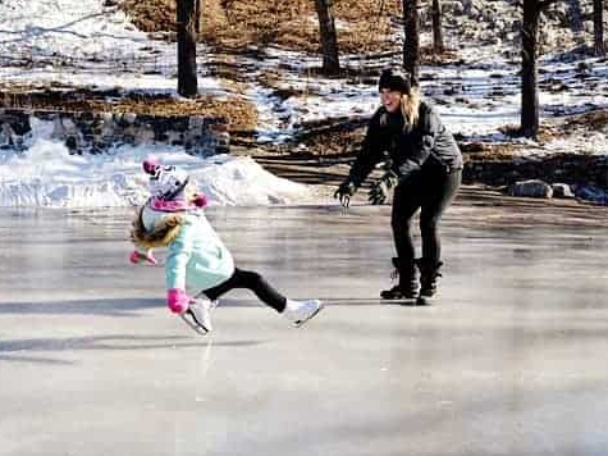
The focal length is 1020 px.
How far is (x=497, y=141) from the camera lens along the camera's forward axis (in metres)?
20.9

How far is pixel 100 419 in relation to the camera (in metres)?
3.64

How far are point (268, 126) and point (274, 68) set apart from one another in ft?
21.1

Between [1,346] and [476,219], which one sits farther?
[476,219]

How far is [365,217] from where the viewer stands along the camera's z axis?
40.4 feet

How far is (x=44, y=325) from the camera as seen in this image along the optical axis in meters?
5.36

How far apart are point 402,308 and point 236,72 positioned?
22.3 meters

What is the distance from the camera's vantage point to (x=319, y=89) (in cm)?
2593

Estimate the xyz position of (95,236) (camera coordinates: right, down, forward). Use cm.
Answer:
(-201, 8, 971)

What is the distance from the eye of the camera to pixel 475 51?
32.1 meters

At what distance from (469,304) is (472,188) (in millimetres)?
10759

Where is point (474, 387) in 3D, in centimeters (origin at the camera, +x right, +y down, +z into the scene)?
(70, 66, 426)

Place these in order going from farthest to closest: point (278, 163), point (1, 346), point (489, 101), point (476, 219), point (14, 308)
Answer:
point (489, 101) > point (278, 163) > point (476, 219) > point (14, 308) > point (1, 346)

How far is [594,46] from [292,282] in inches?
1015

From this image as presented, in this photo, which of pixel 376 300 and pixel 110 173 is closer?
pixel 376 300

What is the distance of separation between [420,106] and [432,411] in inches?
107

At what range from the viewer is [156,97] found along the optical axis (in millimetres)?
22329

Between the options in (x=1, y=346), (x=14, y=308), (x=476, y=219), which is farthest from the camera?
(x=476, y=219)

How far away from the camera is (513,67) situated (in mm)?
29771

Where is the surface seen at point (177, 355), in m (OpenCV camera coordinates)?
(-0.59, 0.60, 4.75)

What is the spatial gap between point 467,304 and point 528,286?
3.06 feet

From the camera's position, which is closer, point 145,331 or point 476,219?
point 145,331

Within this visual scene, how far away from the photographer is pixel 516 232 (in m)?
10.9
